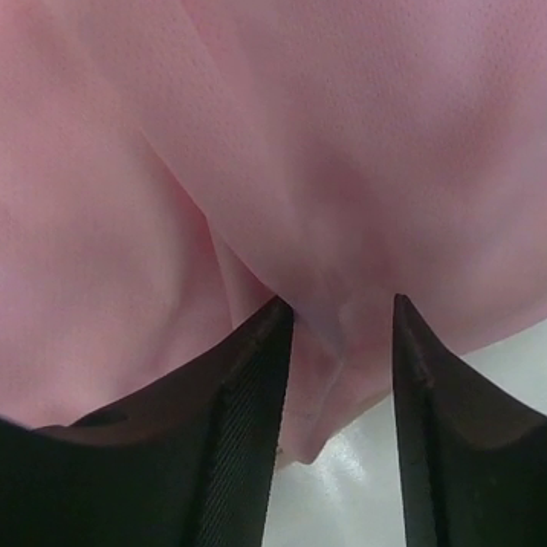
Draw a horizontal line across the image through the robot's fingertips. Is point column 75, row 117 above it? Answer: yes
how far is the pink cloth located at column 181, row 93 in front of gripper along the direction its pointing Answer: 0.7 centimeters
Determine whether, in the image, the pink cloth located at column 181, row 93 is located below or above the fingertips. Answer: above
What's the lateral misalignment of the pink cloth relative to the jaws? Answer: left by 2.7 centimeters
